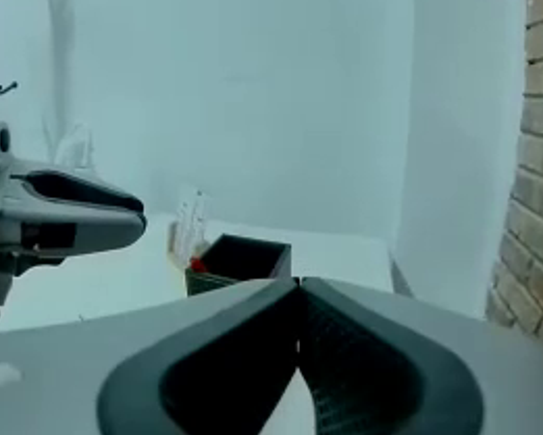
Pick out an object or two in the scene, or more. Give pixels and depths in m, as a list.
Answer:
- pen holder [236,263]: 0.378 m

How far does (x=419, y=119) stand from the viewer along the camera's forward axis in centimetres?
46.1

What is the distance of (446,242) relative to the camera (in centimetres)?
53.1

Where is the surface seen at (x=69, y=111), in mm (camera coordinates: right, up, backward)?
(-585, 271, -795)

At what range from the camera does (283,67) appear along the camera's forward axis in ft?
1.990

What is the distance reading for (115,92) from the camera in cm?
73.3

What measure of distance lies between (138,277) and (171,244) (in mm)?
78

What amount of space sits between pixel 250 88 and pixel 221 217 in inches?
12.60

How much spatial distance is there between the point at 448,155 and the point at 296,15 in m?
0.413

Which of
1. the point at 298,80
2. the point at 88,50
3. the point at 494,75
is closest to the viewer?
the point at 494,75

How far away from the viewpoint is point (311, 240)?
2.040 ft

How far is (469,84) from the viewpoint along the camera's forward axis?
0.415 meters

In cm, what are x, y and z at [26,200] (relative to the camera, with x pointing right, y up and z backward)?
(-15.8, 0.2, -18.2)

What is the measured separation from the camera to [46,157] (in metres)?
0.882

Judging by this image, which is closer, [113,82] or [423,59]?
[423,59]

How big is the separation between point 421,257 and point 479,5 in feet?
1.480

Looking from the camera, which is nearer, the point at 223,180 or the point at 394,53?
the point at 394,53

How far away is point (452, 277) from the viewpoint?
55.5cm
